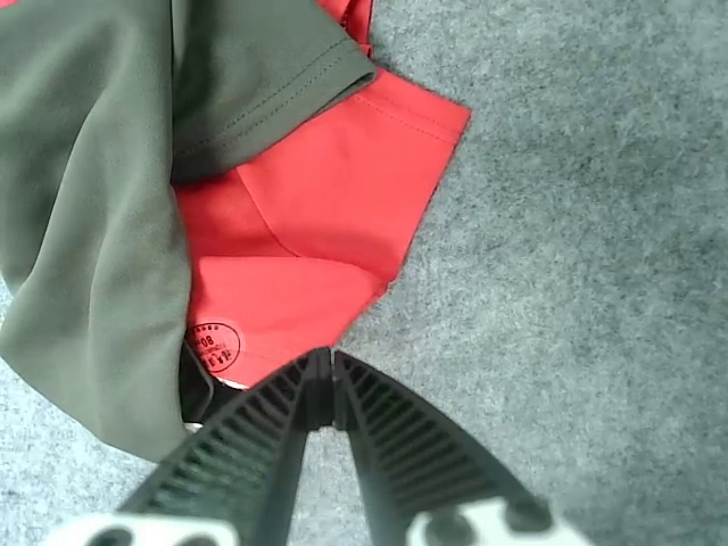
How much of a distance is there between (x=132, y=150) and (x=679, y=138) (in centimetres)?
22.9

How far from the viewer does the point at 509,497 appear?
0.08m

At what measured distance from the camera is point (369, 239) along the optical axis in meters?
0.24

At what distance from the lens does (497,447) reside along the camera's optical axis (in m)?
0.25

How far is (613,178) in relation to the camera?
0.763ft

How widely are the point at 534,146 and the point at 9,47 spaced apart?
221mm

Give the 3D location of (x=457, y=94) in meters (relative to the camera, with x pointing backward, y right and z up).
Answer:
(-0.239, 0.045, 0.083)

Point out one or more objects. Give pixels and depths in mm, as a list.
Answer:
- olive-green shirt (92,193): 205 mm
- red shirt (331,217): 238 mm

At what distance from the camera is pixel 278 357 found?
0.21 m

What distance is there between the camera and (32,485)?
296mm

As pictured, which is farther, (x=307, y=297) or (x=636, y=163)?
(x=636, y=163)

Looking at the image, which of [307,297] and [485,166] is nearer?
[307,297]

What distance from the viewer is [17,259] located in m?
0.25

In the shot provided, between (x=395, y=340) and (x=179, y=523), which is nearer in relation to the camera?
(x=179, y=523)

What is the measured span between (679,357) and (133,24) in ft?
0.88

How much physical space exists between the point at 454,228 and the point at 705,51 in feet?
0.43

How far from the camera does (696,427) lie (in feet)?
0.78

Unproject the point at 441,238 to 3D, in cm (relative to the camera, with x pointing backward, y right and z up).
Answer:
(-24.7, 3.9, 1.7)
